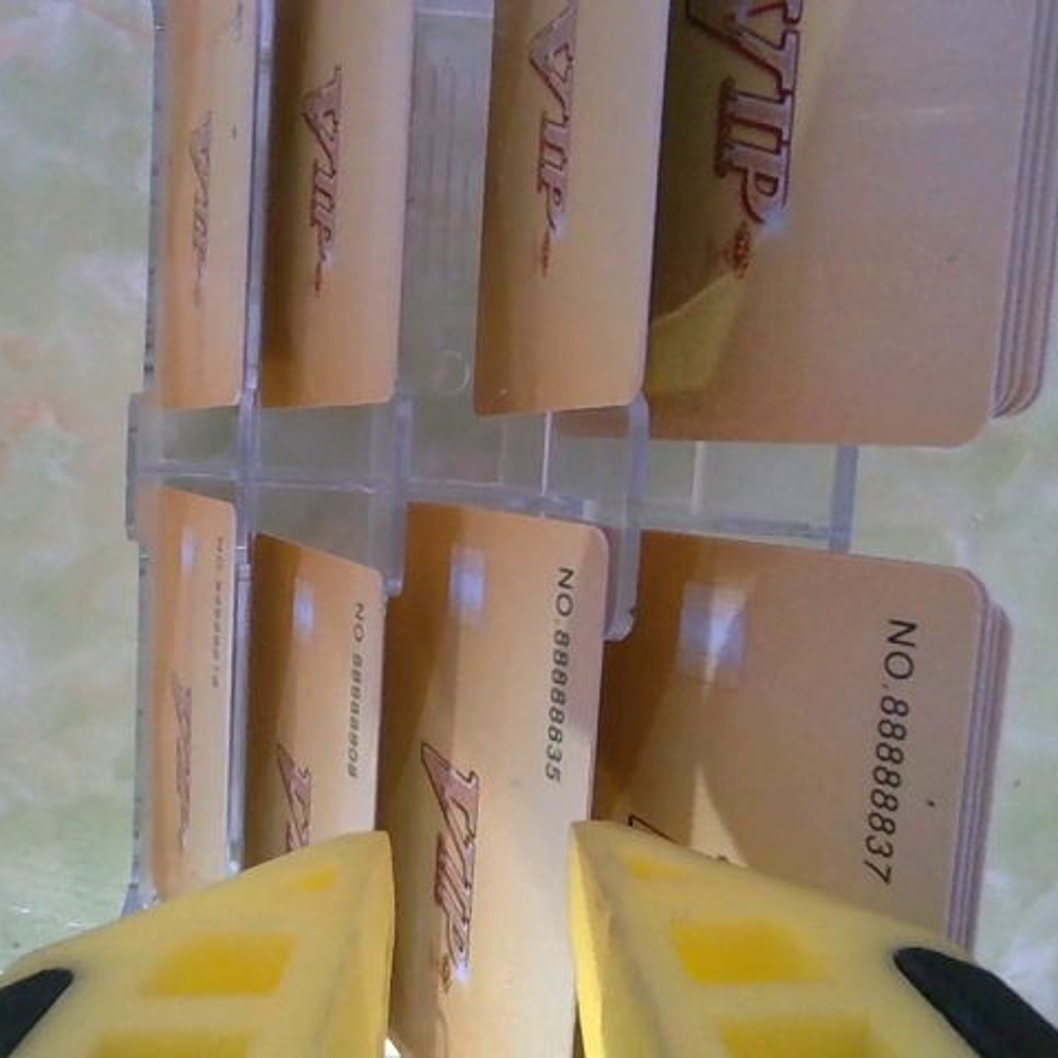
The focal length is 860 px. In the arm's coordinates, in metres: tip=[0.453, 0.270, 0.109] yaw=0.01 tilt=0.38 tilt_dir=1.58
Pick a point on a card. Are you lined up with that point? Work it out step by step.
Card: at (492, 662)
Spot straight below the gripper: (477, 810)
Offset right in the image ≈ 0.002 m
Offset up in the image ≈ 0.019 m
Image right, in the arm's axes = (cos(yaw), sin(yaw)) = (cos(0.01), sin(0.01)) = (1.000, 0.010)
Image up, in the arm's axes = (-sin(yaw), cos(yaw)) = (-0.010, 1.000)
Move = offset right × image right + offset up × image up = 0.002 × (1.000, 0.010) + 0.019 × (-0.010, 1.000) = (0.002, 0.019) m
Goal = tip + move = (0.453, 0.270) + (0.002, 0.019) = (0.455, 0.289) m
Length of the move = √(0.002² + 0.019²) = 0.019 m
Lined up (within 0.02 m)? 0.019 < 0.02, so yes
